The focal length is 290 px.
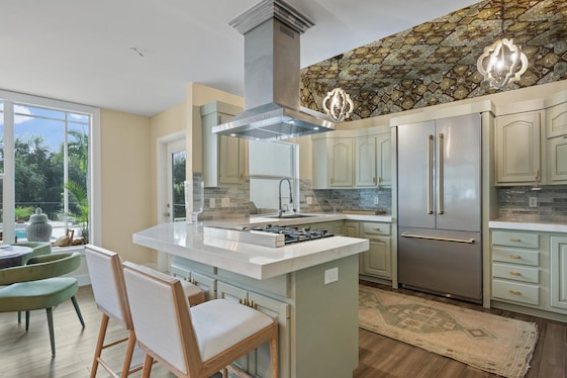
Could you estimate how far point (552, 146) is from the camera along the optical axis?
299cm

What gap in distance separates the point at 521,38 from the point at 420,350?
3427 millimetres

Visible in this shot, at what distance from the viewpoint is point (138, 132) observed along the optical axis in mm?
4901

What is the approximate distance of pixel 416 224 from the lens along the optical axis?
362 cm

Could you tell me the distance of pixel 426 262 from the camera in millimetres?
3523

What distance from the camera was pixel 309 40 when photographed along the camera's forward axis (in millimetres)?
2738

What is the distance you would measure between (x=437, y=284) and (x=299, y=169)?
2.45 m

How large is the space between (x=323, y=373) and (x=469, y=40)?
3.65 meters

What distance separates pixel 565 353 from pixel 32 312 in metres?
4.92

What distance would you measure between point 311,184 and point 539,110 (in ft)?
9.64

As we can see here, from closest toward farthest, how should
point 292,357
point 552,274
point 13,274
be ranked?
point 292,357 < point 13,274 < point 552,274

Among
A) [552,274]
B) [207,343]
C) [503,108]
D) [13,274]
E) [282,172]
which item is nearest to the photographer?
[207,343]

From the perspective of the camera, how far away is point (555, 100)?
2952mm

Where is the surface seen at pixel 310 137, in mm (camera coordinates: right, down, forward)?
(451, -839, 4860)

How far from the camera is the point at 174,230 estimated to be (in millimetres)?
2461

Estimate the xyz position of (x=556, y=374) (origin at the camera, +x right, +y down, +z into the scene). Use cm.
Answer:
(185, 126, 198)

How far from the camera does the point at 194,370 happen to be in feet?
3.84

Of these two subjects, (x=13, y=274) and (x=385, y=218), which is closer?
(x=13, y=274)

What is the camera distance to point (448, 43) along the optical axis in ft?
11.0

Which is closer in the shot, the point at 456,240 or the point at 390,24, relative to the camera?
the point at 390,24

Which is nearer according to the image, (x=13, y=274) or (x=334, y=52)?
(x=13, y=274)

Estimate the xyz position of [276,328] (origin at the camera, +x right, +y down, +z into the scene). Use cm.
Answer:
(-4, 72, 151)

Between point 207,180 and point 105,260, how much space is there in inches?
77.2
